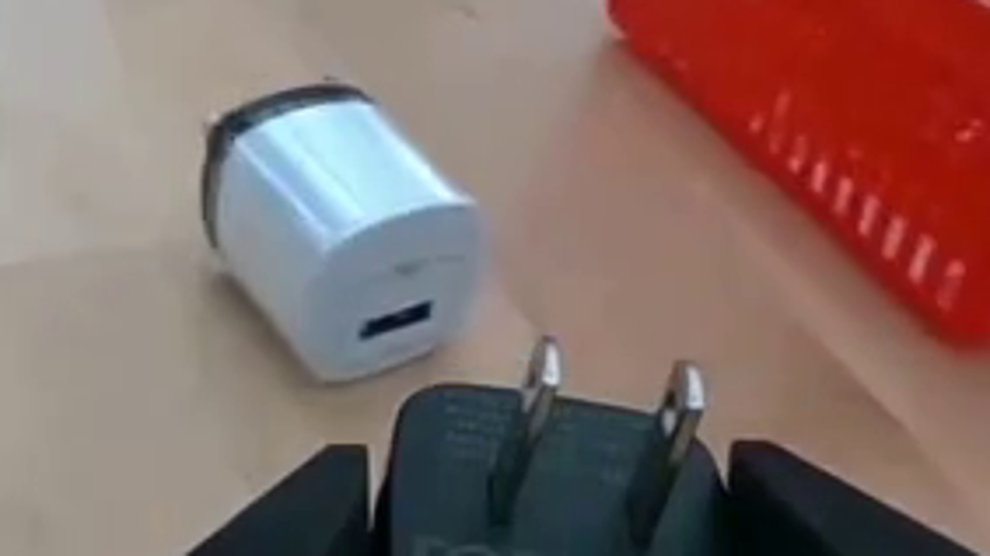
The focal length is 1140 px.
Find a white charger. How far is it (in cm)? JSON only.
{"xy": [344, 232], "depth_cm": 15.0}
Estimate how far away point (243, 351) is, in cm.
16.9
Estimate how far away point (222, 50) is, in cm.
24.1
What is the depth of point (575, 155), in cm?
22.6
